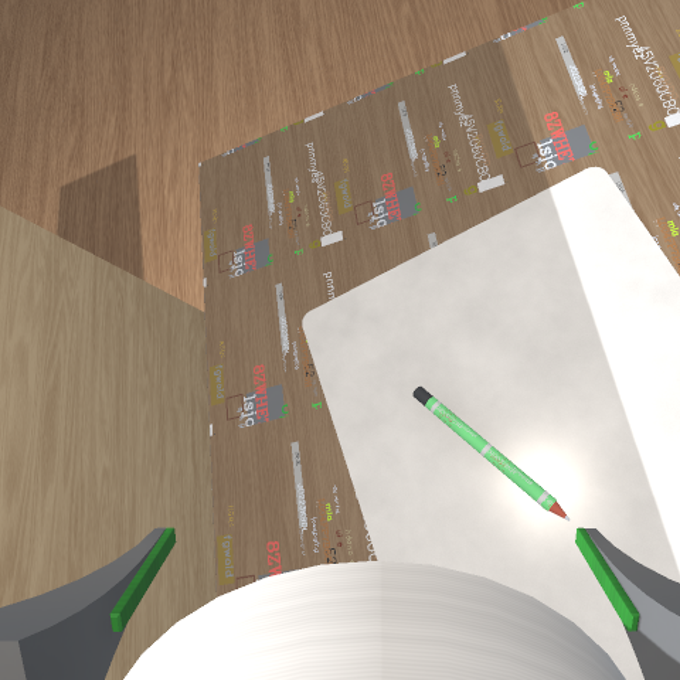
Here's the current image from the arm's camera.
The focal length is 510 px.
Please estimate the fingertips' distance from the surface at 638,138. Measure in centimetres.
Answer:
Approximately 43 cm
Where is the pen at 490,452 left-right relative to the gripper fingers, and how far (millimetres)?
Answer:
86 mm right
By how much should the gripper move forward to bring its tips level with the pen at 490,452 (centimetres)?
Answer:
Approximately 24 cm
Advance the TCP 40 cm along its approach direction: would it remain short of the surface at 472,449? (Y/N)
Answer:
N
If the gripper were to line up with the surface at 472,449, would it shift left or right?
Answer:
Right
